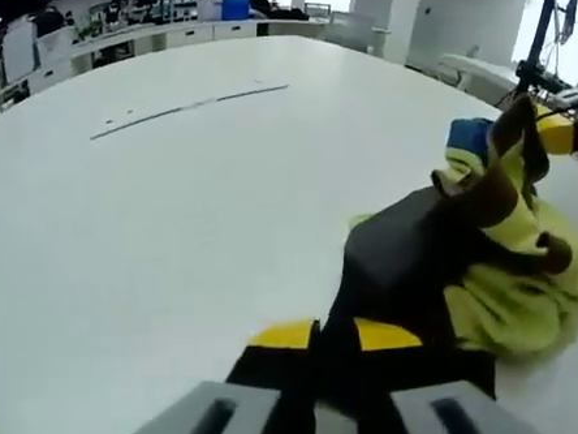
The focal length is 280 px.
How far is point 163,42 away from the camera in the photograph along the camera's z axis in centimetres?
167.8

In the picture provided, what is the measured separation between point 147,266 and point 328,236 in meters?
0.113

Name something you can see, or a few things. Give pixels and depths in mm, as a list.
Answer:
- large white table [137,237]: 163 mm
- garment [495,250]: 91 mm

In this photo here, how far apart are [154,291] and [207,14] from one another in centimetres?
279.8

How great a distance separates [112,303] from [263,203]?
120mm

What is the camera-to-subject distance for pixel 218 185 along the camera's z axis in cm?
20.3

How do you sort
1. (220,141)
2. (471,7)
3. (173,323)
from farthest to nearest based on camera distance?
(471,7)
(220,141)
(173,323)

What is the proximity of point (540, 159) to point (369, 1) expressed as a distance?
447.9 centimetres

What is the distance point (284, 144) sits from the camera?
0.252 metres

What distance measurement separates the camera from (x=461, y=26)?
117.66 inches

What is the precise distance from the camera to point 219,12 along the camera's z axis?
6.383ft

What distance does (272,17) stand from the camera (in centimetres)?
207.2

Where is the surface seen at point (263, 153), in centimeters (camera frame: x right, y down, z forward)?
(-2.3, -5.6, 23.9)

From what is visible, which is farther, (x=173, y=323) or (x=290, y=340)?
(x=173, y=323)

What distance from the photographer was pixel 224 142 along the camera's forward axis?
9.85 inches

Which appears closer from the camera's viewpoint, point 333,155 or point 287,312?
point 287,312

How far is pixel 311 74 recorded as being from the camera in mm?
448

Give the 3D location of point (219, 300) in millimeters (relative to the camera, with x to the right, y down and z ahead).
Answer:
(-37, 43, 135)
